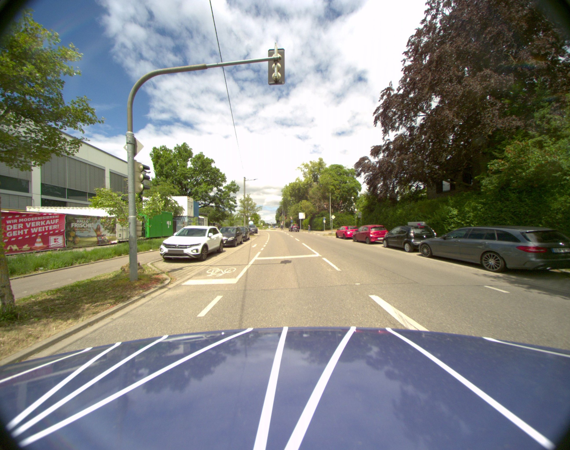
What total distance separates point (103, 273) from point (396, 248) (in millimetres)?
14496

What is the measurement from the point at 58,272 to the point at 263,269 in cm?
674

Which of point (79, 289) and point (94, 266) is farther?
point (94, 266)

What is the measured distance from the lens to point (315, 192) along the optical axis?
1992 inches

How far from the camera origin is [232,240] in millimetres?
14074

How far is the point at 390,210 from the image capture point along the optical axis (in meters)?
20.3

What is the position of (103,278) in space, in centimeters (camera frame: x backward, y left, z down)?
(-618, 564, 158)

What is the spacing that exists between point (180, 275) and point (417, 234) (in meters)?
11.3

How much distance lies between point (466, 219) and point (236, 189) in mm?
40329

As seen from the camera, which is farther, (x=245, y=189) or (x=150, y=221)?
(x=245, y=189)

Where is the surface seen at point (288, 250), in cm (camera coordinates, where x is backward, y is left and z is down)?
(-1225, -12, 143)

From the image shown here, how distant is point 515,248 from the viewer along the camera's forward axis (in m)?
5.75

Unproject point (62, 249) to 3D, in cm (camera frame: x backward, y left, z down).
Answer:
(-1131, 1265, 123)

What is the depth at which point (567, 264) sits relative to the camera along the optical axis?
5415 mm

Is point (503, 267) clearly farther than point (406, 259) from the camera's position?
No

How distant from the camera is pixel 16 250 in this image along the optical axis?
9.39 m

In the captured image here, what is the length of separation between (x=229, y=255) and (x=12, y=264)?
7.49 metres

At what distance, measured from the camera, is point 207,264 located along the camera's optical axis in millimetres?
8920

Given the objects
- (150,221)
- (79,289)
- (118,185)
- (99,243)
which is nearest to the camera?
(79,289)

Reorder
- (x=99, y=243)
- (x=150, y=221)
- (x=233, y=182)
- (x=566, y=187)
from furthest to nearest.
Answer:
(x=233, y=182), (x=150, y=221), (x=99, y=243), (x=566, y=187)

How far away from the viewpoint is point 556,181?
773 cm

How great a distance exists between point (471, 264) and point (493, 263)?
0.79m

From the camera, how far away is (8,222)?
359 inches
